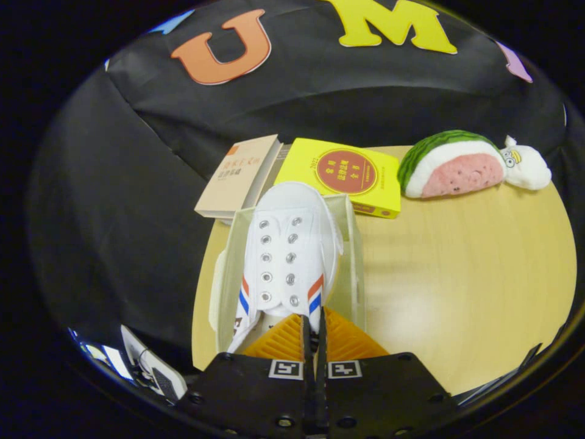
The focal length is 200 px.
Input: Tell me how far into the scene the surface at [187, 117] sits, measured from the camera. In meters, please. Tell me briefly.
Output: The surface at [187, 117] is at a depth of 0.490 m.
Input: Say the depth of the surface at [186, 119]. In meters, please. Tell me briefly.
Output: The surface at [186, 119] is at a depth of 0.493 m.
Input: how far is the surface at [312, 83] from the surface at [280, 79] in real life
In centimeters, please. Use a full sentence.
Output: The direct distance between the surface at [280, 79] and the surface at [312, 83] works out to 8.2 cm.
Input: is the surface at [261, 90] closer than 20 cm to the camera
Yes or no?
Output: no
